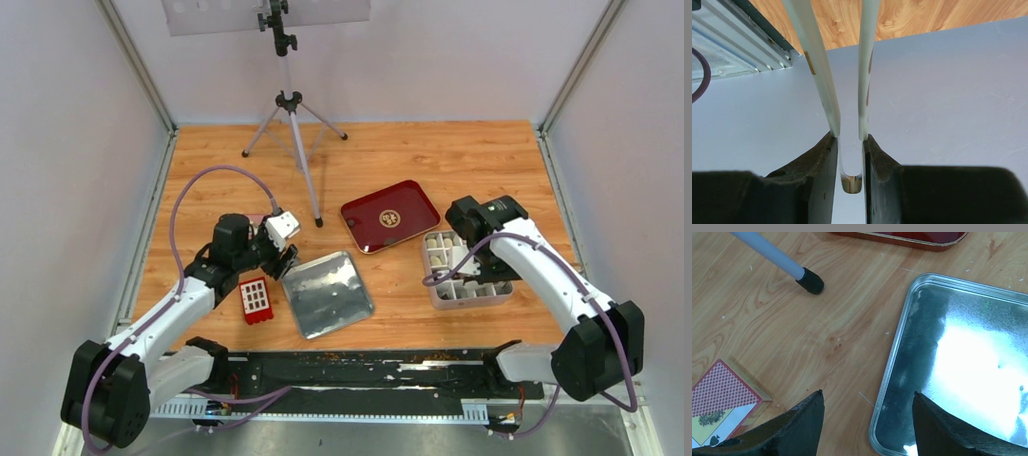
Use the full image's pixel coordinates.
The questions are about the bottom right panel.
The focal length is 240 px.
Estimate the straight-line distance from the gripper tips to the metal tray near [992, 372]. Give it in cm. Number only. 14.7
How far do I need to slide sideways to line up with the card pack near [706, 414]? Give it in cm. 15.7 left
